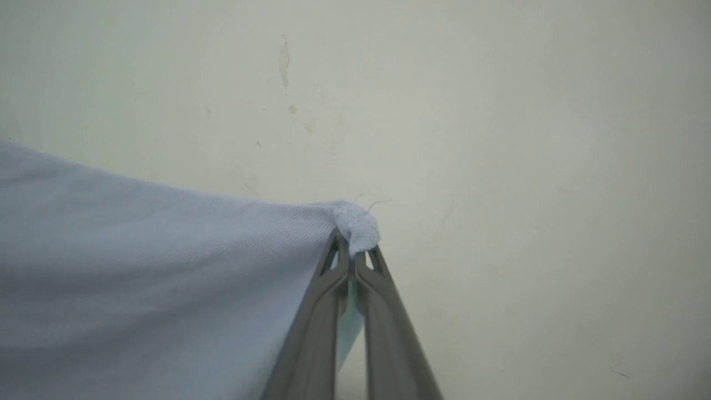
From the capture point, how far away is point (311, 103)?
48.3 cm

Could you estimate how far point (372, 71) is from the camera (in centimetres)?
45.3

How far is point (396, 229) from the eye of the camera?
46.1 centimetres

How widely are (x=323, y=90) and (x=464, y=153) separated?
0.855 feet

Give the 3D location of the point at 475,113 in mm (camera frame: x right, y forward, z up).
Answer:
(184, 422, 168)

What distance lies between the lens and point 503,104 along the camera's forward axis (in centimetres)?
41.2

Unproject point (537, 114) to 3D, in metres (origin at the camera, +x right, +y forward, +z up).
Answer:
(0.270, 0.401, 0.158)

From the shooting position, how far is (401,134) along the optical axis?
0.449 m

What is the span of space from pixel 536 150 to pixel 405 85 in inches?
8.86

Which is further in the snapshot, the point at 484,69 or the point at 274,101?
the point at 274,101

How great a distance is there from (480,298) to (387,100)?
0.352 metres

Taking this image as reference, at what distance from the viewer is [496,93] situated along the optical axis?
0.413 metres

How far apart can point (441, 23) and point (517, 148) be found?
8.98 inches

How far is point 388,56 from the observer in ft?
1.461

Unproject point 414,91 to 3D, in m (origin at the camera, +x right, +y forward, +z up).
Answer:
(0.093, 0.441, 0.209)

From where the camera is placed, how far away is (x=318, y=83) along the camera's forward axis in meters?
0.477

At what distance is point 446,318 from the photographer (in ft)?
1.466

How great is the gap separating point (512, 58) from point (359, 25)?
0.819ft

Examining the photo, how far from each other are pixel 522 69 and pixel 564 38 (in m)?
0.068
